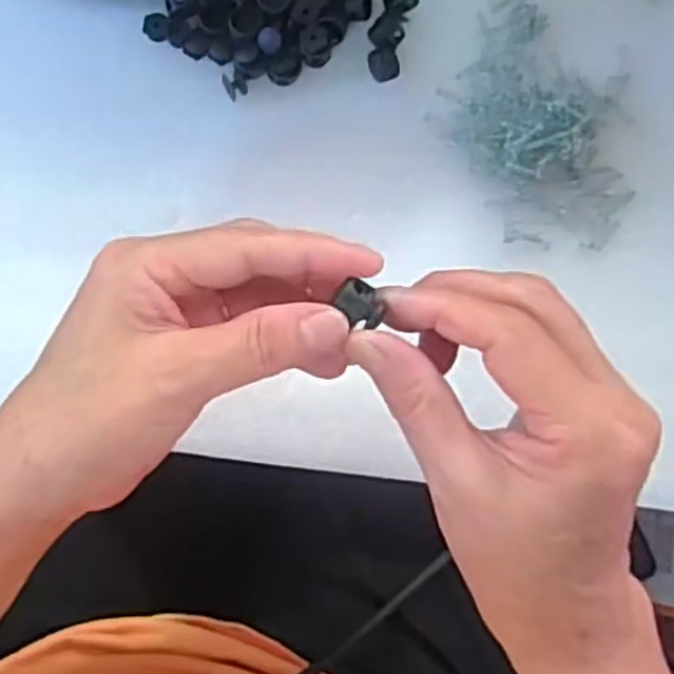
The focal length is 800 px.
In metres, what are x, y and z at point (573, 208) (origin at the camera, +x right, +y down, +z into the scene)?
(0.118, -0.070, 0.434)

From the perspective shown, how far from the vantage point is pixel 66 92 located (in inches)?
15.15

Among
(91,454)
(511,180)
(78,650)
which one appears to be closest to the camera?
(91,454)

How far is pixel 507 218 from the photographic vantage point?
1.401ft

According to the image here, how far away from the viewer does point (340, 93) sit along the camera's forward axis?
1.362 feet

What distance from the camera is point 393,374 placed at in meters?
0.27

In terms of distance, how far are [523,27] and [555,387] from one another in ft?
0.81

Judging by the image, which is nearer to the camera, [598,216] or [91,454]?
[91,454]

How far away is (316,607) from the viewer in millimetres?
436

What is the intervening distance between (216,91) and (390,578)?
26.1cm

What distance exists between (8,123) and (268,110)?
0.445 ft

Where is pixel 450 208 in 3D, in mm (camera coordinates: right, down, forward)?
(56, -69, 423)

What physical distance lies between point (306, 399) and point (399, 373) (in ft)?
0.46

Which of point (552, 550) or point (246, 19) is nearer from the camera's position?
point (552, 550)

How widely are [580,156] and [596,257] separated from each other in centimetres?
5.3

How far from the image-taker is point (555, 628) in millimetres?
291

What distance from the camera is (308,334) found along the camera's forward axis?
0.878 feet

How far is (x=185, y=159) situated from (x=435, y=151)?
13.0cm

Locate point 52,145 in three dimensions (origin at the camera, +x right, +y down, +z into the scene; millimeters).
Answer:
(-147, -99, 385)

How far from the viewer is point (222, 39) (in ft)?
1.30

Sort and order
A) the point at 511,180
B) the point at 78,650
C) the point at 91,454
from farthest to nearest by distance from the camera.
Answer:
1. the point at 511,180
2. the point at 78,650
3. the point at 91,454

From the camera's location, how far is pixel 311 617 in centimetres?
43.4
